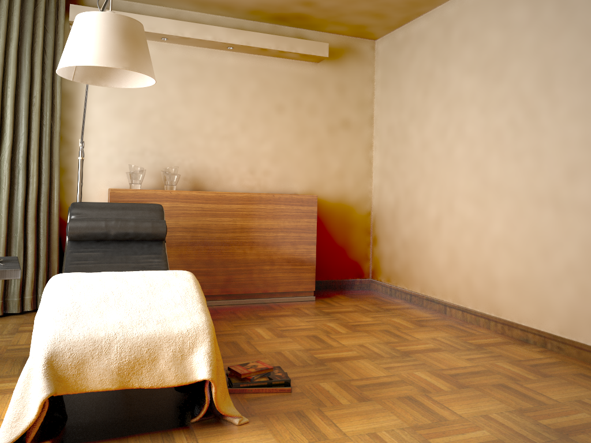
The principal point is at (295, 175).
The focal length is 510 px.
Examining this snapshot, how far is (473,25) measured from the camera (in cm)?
379

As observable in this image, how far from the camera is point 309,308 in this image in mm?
4017

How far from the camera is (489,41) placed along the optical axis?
11.9 feet

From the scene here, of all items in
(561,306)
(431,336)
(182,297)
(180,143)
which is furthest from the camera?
(180,143)

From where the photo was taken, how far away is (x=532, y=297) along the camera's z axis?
3.18 meters

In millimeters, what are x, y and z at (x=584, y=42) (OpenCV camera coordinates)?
(1653, -758, 2911)

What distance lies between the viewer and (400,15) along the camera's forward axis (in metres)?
4.43

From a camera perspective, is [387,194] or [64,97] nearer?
[64,97]

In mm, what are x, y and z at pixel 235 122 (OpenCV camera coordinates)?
(-541, -476, 4573)

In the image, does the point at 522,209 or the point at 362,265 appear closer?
the point at 522,209

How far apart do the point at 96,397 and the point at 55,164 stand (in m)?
2.18

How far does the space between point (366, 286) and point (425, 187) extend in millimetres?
1293

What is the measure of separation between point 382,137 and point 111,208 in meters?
2.69

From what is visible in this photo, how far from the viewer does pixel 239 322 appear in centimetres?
349

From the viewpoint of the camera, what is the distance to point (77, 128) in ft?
13.4

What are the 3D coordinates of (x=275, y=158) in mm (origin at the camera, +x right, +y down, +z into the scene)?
(-184, -160, 4701)

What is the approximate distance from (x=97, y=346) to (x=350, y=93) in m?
3.74

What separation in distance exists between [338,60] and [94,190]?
253 centimetres

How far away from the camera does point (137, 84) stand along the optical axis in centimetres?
265

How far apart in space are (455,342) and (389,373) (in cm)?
80

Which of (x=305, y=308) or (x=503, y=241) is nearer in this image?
(x=503, y=241)

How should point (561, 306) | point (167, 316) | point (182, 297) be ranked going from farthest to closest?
point (561, 306), point (182, 297), point (167, 316)

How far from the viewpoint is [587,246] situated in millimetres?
2838
